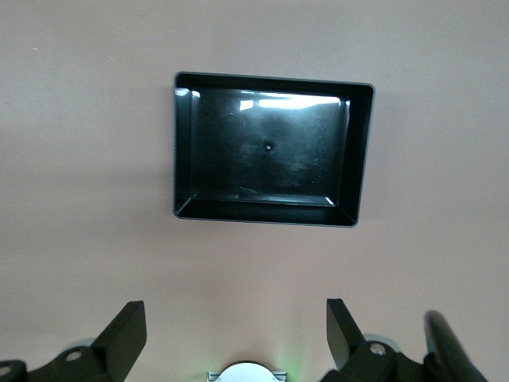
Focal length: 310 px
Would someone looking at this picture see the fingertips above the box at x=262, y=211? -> no
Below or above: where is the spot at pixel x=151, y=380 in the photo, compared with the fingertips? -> below
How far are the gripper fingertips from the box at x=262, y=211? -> 43.2 cm
